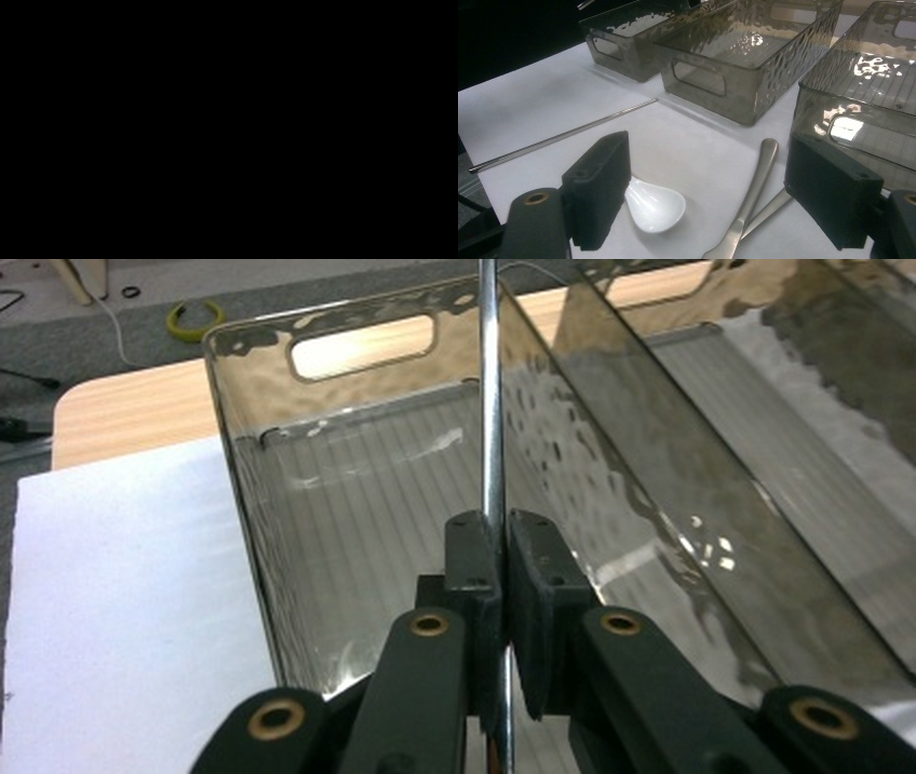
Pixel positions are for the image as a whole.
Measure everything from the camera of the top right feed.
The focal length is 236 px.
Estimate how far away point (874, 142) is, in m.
0.23
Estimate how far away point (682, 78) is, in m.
0.31
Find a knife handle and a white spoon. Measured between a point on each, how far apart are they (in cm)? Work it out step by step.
Knife handle: pixel (754, 189), depth ≈ 21.1 cm
White spoon: pixel (653, 206), depth ≈ 21.4 cm
Difference across the image ≈ 9.2 cm
Depth difference = 21.4 - 21.1 = 0.3 cm
Straight-line distance = √(difference across the image² + depth difference²) = √(9.2² + 0.3²) = 9.2 cm
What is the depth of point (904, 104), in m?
0.28
